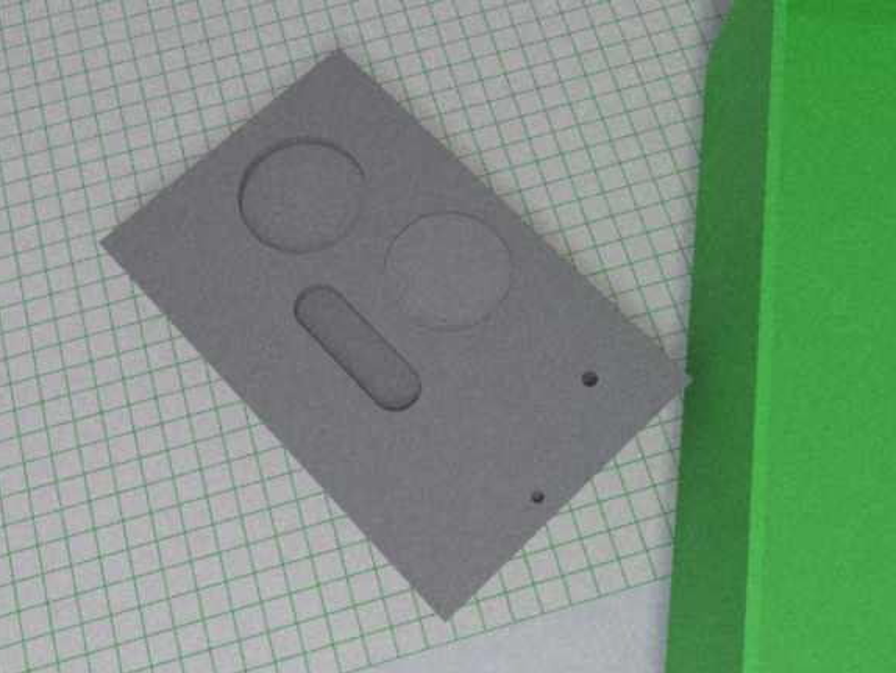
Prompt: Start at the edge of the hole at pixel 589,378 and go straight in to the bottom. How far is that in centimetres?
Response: 1.0

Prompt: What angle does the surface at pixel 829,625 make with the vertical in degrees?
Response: 90

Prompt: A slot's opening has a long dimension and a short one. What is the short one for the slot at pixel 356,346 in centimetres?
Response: 1.9

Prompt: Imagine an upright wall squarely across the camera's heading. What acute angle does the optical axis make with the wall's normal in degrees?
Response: 72

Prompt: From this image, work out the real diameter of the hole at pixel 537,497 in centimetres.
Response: 0.5

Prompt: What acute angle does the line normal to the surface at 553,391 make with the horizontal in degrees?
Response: 90

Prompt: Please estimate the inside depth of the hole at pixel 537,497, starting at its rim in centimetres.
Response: 0.6

